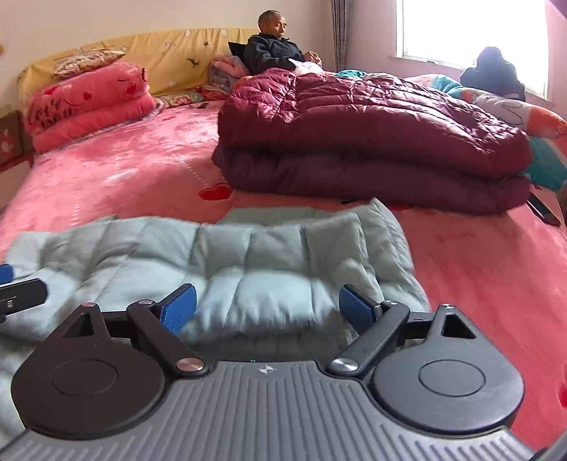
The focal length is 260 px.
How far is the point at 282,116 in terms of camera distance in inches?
12.76

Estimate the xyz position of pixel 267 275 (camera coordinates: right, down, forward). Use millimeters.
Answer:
(-9, 27, 174)

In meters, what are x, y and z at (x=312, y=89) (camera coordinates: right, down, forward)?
(0.050, -0.232, 0.376)

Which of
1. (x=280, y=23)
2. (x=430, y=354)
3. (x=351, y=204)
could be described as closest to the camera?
(x=430, y=354)

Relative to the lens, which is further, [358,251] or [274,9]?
[274,9]

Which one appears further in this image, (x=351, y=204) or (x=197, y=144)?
(x=197, y=144)

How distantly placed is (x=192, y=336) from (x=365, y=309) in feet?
0.319

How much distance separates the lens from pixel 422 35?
152.3 cm

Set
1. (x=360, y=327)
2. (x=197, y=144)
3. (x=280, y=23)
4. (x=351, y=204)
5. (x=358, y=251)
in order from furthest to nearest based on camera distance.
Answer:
(x=280, y=23), (x=197, y=144), (x=351, y=204), (x=358, y=251), (x=360, y=327)

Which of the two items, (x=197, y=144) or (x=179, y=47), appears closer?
(x=197, y=144)

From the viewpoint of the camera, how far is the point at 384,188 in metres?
0.330

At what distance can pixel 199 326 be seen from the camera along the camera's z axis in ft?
0.460

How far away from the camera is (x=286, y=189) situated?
0.364 m

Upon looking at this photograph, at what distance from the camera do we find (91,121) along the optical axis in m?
0.819

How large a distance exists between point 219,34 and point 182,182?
1715 millimetres

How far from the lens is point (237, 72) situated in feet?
4.349

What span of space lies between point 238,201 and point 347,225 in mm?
206

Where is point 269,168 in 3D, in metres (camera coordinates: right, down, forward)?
(-0.015, -0.090, 0.353)

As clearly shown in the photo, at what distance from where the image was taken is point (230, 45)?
1.415 m

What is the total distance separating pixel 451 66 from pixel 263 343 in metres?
2.365

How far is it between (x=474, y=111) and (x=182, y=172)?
569 mm

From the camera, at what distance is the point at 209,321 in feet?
0.465

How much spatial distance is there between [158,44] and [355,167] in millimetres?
1697
